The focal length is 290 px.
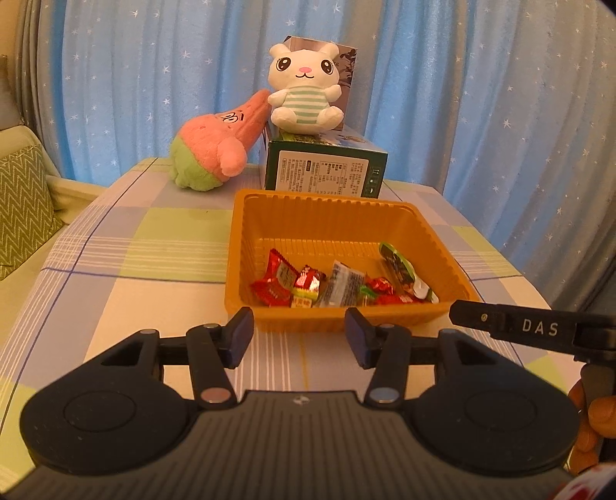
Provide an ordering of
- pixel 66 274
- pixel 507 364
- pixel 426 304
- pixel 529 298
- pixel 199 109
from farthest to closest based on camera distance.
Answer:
1. pixel 199 109
2. pixel 529 298
3. pixel 66 274
4. pixel 426 304
5. pixel 507 364

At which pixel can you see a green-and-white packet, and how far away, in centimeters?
[402, 275], 35.4 centimeters

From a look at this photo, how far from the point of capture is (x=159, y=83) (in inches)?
28.37

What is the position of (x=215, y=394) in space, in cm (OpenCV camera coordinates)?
(-2.0, 3.6, 5.9)

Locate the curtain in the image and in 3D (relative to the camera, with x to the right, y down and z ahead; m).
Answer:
[481, 96], at (0.523, -0.423, 0.625)

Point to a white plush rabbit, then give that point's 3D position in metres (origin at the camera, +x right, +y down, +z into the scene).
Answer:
[304, 90], at (0.007, -0.248, 0.422)

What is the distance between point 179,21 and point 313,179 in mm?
661

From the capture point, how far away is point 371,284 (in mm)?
340

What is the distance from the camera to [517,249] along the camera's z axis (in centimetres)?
87.7

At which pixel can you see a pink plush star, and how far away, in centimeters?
[216,148], 46.8 centimeters

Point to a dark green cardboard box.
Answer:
(325, 171)

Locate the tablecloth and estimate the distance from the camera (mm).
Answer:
[146,246], 362 mm

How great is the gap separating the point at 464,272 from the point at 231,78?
2.541 feet

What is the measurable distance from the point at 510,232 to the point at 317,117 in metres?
0.87

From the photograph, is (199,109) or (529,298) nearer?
(529,298)

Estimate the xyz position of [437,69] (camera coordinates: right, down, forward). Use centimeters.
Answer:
(37.1, -46.8, 60.6)

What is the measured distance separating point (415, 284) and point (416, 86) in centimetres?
63.6

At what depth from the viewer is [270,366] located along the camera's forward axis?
25.5cm

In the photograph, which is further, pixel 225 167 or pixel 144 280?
pixel 225 167

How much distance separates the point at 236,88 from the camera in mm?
742

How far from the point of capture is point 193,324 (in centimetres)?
28.0

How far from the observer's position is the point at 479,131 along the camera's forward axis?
699 mm

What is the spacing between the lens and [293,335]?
29.0 cm
